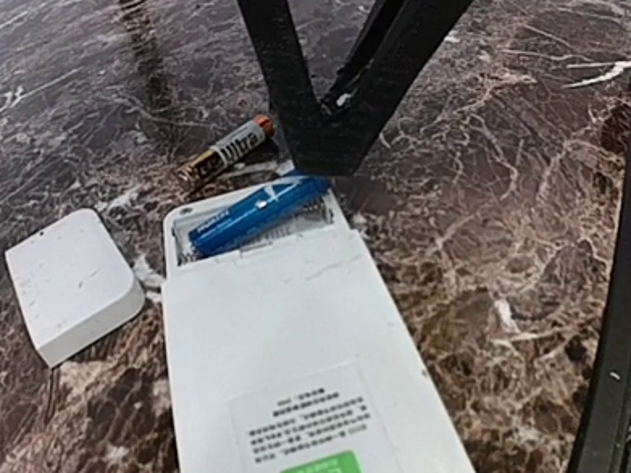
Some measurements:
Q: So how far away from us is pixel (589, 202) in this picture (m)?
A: 0.168 metres
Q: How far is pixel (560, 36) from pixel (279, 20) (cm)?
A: 22.3 centimetres
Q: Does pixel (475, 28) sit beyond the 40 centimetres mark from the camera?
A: nope
